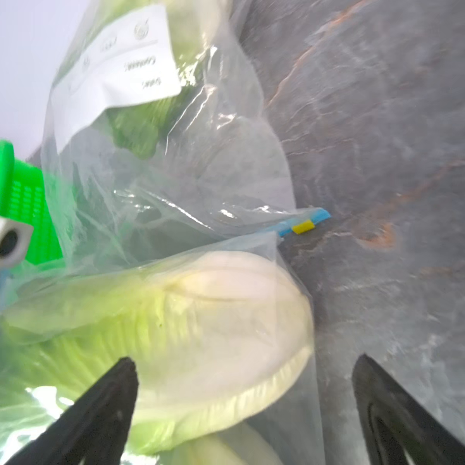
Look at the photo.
The lateral offset of the bagged cabbage near <206, 315> from the gripper fingertips is 1.9 centimetres to the left.
The sideways correction needed to align the end effector with the white label is 8.0 centimetres to the left.
The along-axis distance from the fingertips to the white label works out to 13.0 centimetres.
The bagged cabbage near <206, 315> appears at a camera distance of 13.0 centimetres.
